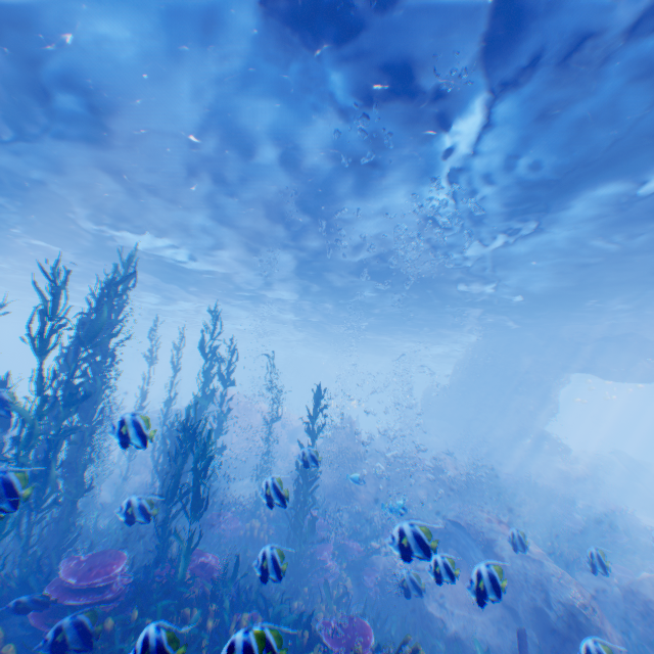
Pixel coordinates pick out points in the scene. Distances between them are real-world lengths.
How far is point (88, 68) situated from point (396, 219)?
9.93m

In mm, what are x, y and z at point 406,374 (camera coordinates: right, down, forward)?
(17634, 10581, 72812)

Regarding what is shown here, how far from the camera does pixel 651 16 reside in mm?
5684

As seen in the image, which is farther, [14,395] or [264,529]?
[264,529]

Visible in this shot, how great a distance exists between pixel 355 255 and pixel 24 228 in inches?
691

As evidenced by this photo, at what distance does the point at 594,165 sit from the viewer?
9023 millimetres

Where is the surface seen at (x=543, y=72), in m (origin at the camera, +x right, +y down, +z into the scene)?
(4.48, -5.28, 6.77)

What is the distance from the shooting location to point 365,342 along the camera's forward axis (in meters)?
39.7

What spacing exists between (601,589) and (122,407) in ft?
74.2

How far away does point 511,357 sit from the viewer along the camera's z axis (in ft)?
93.6

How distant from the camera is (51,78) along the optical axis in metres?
8.17

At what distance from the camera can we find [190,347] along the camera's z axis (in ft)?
219

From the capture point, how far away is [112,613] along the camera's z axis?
19.8 feet

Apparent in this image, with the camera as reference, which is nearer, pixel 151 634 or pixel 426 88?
pixel 151 634

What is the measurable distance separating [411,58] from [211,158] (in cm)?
658

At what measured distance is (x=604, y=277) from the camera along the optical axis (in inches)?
617

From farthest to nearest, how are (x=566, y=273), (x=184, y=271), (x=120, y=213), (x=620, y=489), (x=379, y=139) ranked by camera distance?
(x=620, y=489)
(x=184, y=271)
(x=566, y=273)
(x=120, y=213)
(x=379, y=139)

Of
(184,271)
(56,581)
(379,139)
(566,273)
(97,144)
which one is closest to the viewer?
(56,581)

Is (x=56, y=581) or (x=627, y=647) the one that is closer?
(x=56, y=581)

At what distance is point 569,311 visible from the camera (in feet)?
68.3

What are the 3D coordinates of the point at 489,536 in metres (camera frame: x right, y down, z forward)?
(5.63, 7.25, 11.29)

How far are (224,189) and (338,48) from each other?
6637mm

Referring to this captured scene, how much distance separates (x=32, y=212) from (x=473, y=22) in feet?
62.4
